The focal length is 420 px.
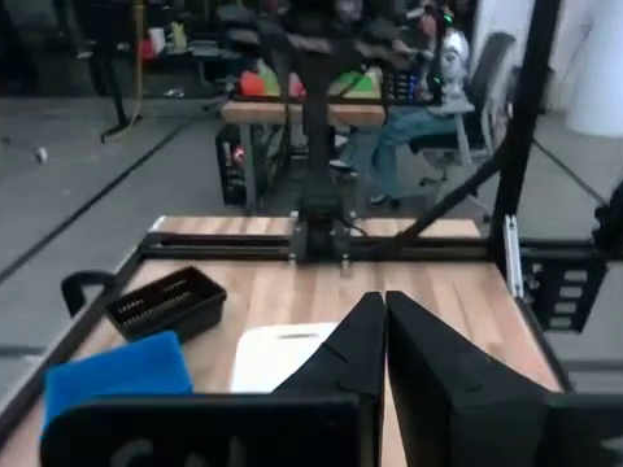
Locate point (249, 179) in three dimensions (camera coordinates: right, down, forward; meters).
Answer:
(-0.370, -0.329, 2.617)

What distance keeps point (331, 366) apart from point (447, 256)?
0.850 metres

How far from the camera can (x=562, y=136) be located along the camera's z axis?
13.352 ft

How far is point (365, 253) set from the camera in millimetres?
871

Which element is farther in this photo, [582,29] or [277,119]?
[582,29]

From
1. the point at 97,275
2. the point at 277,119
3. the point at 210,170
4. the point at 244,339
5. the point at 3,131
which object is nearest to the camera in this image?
the point at 244,339

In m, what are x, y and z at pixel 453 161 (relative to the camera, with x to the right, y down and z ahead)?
(0.923, -0.466, 2.658)

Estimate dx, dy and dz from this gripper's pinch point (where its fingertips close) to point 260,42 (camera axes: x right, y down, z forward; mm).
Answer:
(-73, -228, 355)

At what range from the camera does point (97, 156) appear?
3.666 m

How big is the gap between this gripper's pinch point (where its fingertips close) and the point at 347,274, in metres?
0.728

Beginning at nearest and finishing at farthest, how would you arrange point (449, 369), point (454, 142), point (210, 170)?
point (449, 369), point (454, 142), point (210, 170)

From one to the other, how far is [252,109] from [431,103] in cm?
98.4

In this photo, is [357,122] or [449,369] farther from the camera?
[357,122]

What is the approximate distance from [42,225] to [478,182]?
2.720 meters

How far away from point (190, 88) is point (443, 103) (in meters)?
2.820

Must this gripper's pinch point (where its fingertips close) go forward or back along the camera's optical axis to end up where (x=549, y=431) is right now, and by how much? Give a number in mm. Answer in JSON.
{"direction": "back", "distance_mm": 74}

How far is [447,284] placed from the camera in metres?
0.796

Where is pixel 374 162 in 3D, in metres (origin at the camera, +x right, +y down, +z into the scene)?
(0.409, -0.453, 2.682)

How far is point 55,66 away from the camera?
4.411 m

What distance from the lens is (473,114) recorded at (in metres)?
2.361

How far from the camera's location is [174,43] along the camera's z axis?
12.670ft

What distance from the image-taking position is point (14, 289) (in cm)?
213.0

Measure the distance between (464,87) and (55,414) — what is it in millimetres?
2425

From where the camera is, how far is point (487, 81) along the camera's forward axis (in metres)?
2.282

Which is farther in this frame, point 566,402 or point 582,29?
point 582,29

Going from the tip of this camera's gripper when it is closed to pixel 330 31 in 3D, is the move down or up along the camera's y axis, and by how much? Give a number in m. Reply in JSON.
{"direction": "up", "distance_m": 0.239}

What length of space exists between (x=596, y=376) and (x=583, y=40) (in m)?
3.501
